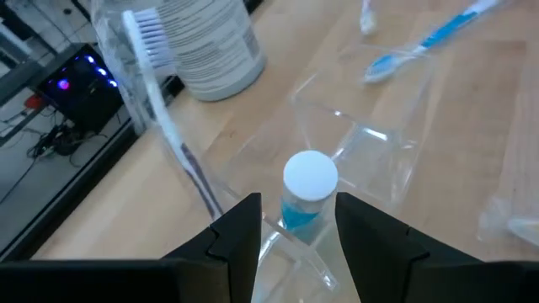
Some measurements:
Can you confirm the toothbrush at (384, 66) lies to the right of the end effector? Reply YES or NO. YES.
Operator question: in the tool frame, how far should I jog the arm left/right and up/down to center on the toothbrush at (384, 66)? Right: 0.101 meters; up: 0.045 meters.
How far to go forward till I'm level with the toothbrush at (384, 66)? About 0.186 meters.
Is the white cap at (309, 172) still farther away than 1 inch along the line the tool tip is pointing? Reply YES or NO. NO.
